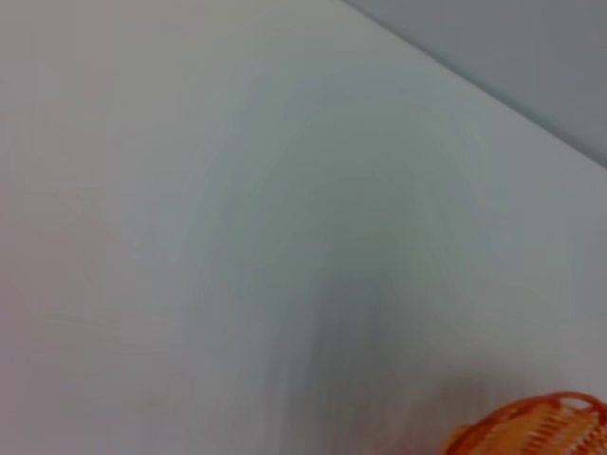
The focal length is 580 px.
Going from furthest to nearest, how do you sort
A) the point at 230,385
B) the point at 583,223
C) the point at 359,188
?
the point at 583,223, the point at 359,188, the point at 230,385

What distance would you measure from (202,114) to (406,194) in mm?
117

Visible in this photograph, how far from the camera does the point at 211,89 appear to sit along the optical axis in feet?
0.84

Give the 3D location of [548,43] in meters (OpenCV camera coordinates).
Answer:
(0.156, -0.116, 0.363)

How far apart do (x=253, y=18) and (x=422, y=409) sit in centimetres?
20.2

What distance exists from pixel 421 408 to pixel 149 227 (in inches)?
5.66

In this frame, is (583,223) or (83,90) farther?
(583,223)

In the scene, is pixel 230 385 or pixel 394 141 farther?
pixel 394 141

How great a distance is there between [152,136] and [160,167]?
1.3cm

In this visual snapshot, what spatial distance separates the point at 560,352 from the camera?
33.0 centimetres

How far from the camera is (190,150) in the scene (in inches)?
9.45

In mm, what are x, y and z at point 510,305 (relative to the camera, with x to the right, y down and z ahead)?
(117, 42, 320)

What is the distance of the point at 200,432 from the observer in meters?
0.20

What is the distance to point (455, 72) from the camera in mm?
380

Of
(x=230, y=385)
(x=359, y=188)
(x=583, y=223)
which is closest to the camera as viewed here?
(x=230, y=385)

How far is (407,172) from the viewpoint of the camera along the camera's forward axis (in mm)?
311

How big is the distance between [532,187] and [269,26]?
0.20m

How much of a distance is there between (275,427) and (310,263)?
0.231 feet

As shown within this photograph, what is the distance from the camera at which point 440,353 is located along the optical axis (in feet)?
0.91

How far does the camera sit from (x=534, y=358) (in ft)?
1.04

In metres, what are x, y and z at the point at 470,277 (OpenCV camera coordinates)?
(0.093, 0.025, 0.310)

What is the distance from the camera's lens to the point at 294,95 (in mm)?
284

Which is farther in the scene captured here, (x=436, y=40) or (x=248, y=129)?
(x=436, y=40)
